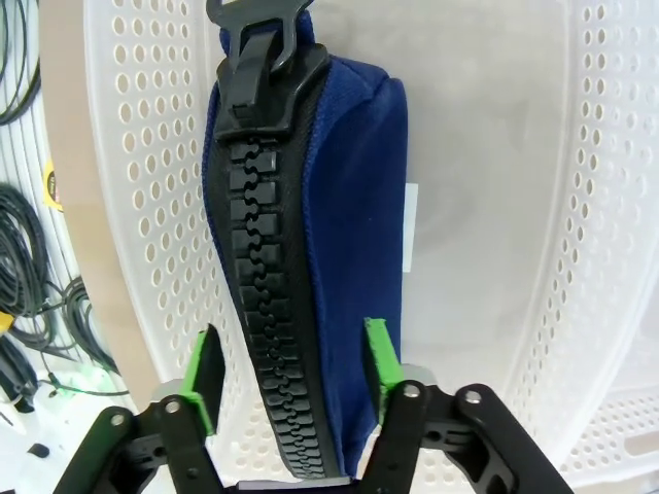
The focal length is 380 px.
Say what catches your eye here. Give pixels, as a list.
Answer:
- pouch (340, 206)

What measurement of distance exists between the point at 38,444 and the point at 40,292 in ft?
0.703

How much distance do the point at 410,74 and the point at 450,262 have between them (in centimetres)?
10.6

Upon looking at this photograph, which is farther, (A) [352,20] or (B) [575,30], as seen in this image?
(A) [352,20]

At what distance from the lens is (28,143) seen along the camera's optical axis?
1.022 ft

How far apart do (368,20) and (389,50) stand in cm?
2.1

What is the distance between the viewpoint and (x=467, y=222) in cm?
19.4

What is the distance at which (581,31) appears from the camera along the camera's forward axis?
128mm

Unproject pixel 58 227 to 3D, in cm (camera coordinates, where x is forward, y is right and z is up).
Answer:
(34.0, -29.0, 3.3)

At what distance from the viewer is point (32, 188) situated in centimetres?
32.6

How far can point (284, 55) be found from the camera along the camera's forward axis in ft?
0.279

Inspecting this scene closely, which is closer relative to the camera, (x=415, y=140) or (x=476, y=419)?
(x=476, y=419)

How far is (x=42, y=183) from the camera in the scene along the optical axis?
32.1cm

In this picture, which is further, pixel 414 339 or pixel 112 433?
pixel 414 339

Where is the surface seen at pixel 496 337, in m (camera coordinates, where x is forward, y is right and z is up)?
(0.212, 0.107, -0.049)

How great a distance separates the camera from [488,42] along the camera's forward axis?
0.153 metres

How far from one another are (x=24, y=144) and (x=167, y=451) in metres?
0.421

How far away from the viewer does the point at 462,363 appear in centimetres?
22.7
